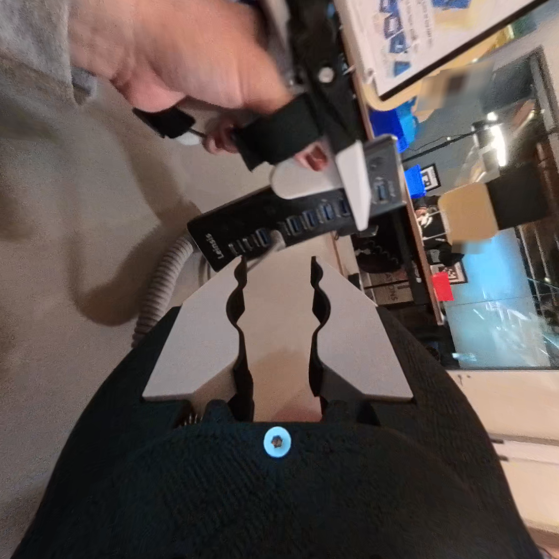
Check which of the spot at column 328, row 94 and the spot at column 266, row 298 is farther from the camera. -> The spot at column 266, row 298.
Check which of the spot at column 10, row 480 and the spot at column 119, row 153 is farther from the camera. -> The spot at column 119, row 153.
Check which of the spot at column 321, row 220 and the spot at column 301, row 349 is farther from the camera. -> The spot at column 301, row 349.
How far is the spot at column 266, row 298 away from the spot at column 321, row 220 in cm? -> 14.7 cm.
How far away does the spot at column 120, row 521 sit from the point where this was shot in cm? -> 4.0 cm.
